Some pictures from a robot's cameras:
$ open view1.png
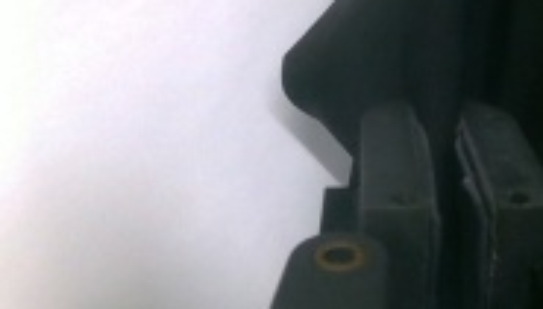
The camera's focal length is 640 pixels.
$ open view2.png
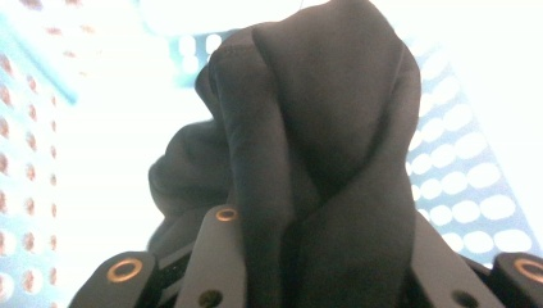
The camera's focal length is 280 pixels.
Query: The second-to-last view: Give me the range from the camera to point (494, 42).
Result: Approx. 0.141 metres
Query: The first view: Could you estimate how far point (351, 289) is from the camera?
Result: Approx. 0.065 metres
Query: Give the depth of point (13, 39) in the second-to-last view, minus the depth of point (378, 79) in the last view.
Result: 0.092 metres
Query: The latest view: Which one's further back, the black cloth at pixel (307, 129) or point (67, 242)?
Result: Point (67, 242)
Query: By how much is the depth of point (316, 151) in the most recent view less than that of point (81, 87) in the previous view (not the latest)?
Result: 0.086 metres
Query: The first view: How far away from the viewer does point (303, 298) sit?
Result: Approx. 0.064 metres
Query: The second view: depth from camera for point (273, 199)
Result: Approx. 0.069 metres
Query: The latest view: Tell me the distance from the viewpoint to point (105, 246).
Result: Approx. 0.151 metres
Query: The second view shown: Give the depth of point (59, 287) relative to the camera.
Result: Approx. 0.126 metres
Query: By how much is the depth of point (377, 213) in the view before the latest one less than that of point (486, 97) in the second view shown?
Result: 0.174 metres
